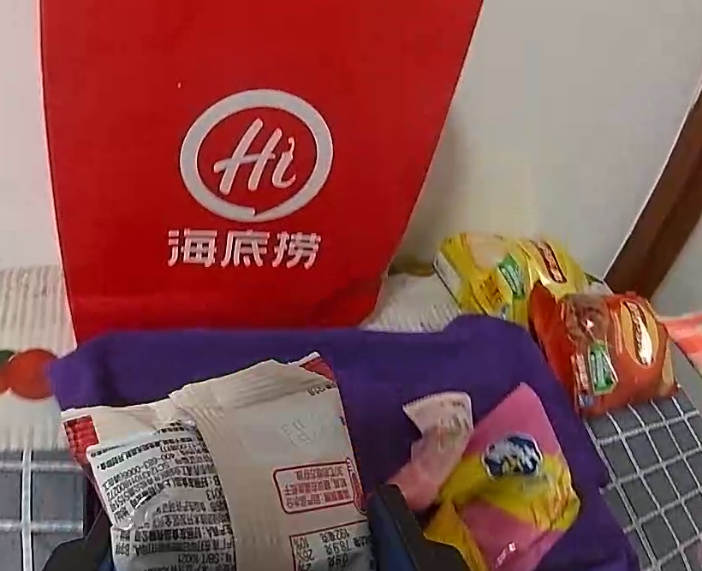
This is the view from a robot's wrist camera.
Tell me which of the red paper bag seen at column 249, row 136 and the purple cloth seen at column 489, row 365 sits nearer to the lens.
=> The red paper bag.
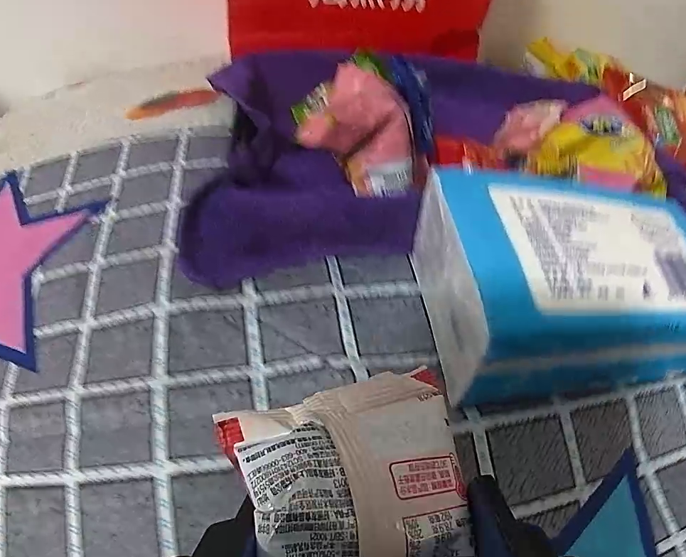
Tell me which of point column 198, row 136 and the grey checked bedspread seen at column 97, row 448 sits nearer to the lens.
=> The grey checked bedspread seen at column 97, row 448.
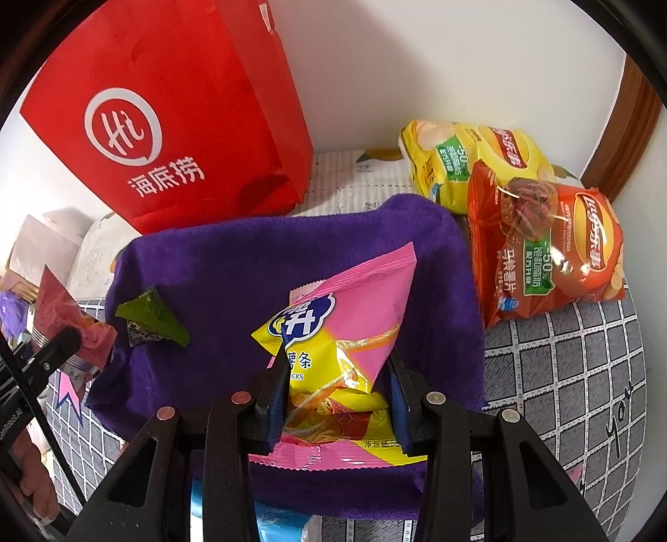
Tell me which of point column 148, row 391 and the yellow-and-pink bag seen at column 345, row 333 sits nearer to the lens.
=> The yellow-and-pink bag seen at column 345, row 333.
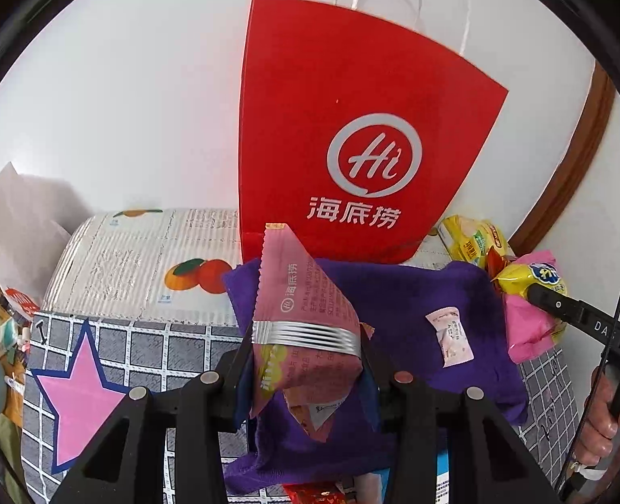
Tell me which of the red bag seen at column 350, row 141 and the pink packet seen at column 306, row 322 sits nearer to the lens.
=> The pink packet.
